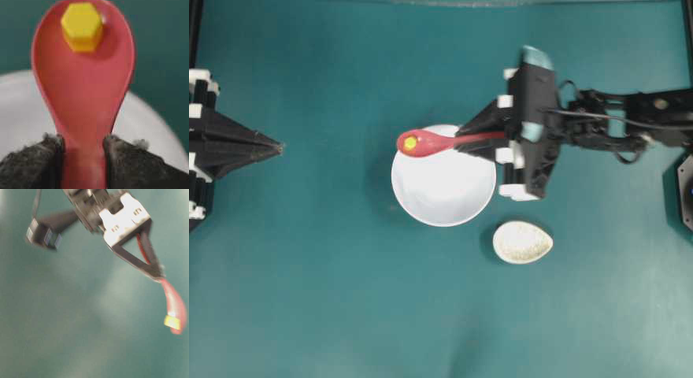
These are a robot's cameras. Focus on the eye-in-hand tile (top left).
Is the surface at column 160, row 127 nearer the camera than the surface at column 147, row 10 is? (yes/no) -> yes
distance camera the surface at column 186, row 82
[inches] No need to be exact. -> 15
distance camera the surface at column 183, row 80
[inches] No need to be exact. -> 15
